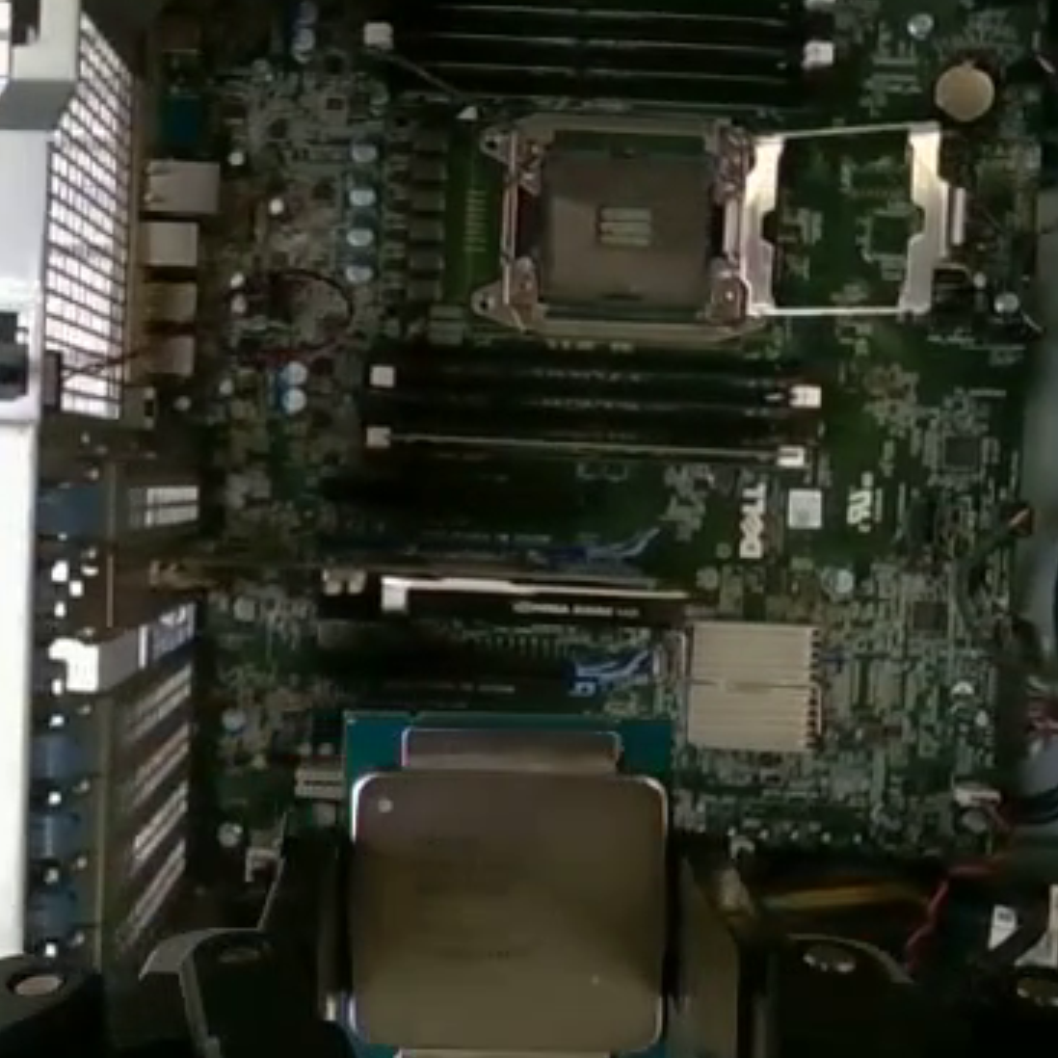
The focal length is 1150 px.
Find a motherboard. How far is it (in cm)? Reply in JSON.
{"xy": [620, 345], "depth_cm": 40.0}
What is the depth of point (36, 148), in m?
0.253
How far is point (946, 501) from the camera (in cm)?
40.3
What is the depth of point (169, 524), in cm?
35.7
